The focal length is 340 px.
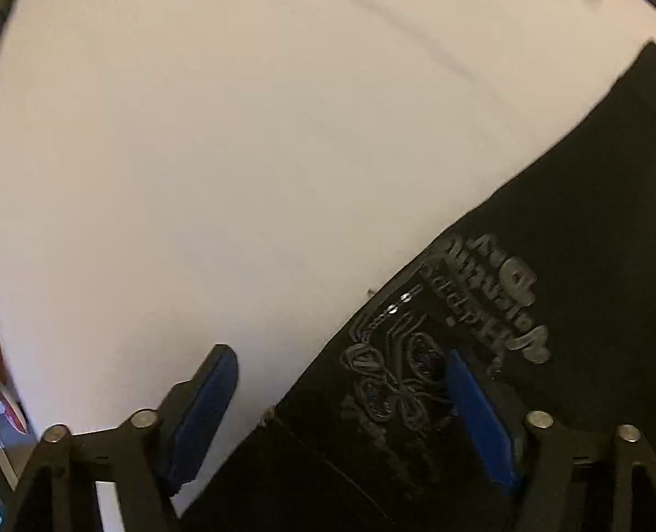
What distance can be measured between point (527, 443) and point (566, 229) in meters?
0.103

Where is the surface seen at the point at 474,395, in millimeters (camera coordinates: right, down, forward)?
(42, 38, 88)

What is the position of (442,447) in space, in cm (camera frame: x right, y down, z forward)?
(4.1, 6.6, 10.6)

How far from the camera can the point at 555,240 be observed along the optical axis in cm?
12.4

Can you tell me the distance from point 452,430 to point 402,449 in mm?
20

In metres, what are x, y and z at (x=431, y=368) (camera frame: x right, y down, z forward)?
(0.038, 0.038, 0.117)

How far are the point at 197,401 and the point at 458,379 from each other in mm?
80

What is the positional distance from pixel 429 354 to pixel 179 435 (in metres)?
0.089

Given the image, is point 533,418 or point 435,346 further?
point 435,346

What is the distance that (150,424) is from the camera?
0.071 metres

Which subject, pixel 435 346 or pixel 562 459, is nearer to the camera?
pixel 562 459

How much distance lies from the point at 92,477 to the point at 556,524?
0.106 m

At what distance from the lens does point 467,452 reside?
103 millimetres

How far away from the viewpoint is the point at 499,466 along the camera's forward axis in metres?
0.066

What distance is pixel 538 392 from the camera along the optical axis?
4.16 inches

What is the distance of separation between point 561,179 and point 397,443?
5.63 inches

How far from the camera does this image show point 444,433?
107 millimetres

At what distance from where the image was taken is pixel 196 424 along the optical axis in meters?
0.082

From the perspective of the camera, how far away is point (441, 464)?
10.4 cm

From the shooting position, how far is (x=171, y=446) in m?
0.067
